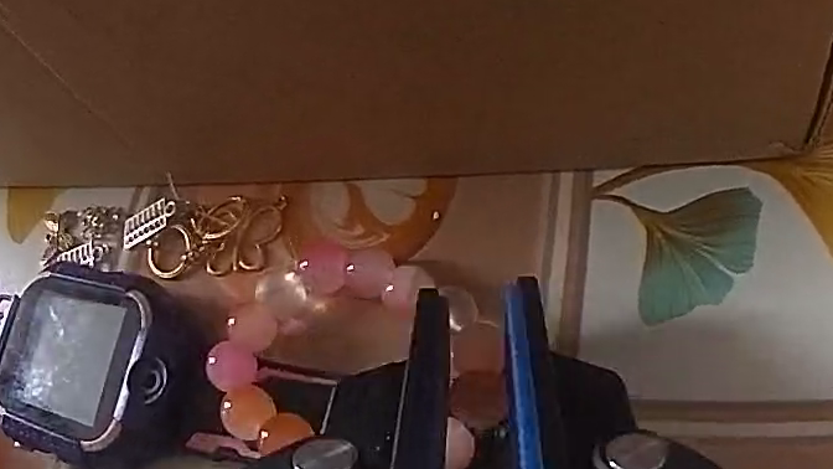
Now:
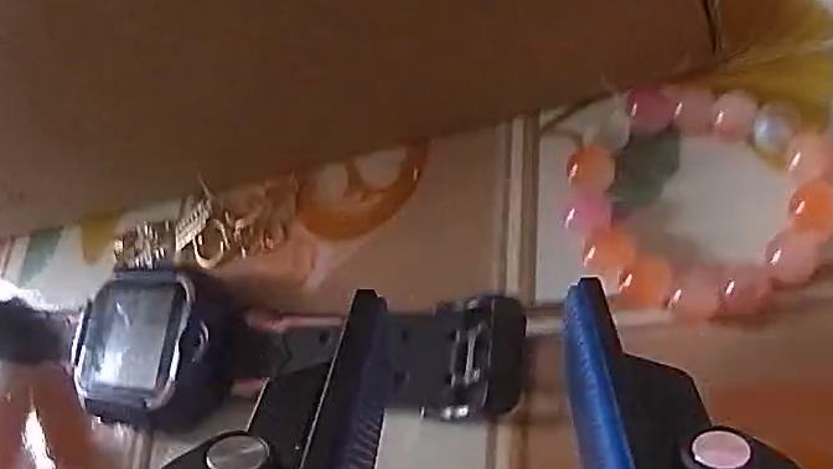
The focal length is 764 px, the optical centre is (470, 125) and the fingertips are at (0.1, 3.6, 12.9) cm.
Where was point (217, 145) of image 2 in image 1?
[195, 136]
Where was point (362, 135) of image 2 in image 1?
[378, 159]
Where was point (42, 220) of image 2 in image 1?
out of view
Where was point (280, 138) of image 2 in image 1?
[282, 146]
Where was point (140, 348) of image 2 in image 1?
[78, 371]
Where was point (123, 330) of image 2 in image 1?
[56, 344]
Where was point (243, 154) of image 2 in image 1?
[224, 153]
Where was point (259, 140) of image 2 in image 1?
[256, 145]
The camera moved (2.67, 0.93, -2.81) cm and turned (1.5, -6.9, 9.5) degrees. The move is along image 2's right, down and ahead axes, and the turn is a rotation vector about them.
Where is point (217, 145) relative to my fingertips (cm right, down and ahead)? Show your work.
In image 1: (195, 136)
Lens distortion: small
Corrected for the turn = (195, 136) rotated by (-1.5, 6.9, -9.5) degrees = (301, 192)
Disparity in x = 301 - 217 = 84 px
Pixels from centre = 301 - 470 = -169 px
Depth = (focal length * move right - pixels from centre * move ahead) / disparity = (764 * 2.67 - (-169) * (-2.81)) / 84 = (2039.88 - 474.89) / 84 = 1564.99 / 84 = 18.6 cm
Right of the camera ≈ -6.4 cm
Down from the camera ≈ 0.5 cm
From the fingertips = (right, down, depth) - fingertips = (-6.4, 0.5, 18.6) - (0.1, 3.6, 12.9) = (-6.5, -3.1, 5.7) cm
Would closing now pinch that exact spot? no
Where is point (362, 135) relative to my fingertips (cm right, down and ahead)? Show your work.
In image 1: (378, 159)
Lens distortion: small
Corrected for the turn = (378, 159) rotated by (-1.5, 6.9, -9.5) degrees = (478, 186)
Disparity in x = 478 - 362 = 116 px
Pixels from centre = 478 - 470 = 8 px
Depth = (focal length * move right - pixels from centre * move ahead) / disparity = (764 * 2.67 - 8 * (-2.81)) / 116 = (2039.88 - (-22.48)) / 116 = 2062.36 / 116 = 17.8 cm
Right of the camera = (x - centre x) * depth / focal length = (362 - 470) * 17.8 / 764 = -2.5 cm
Down from the camera = (y - centre y) * depth / focal length = (135 - 125) * 17.8 / 764 = 0.2 cm
From the fingertips = (right, down, depth) - fingertips = (-2.5, 0.2, 17.8) - (0.1, 3.6, 12.9) = (-2.6, -3.4, 4.9) cm
Would closing now pinch that exact spot? no
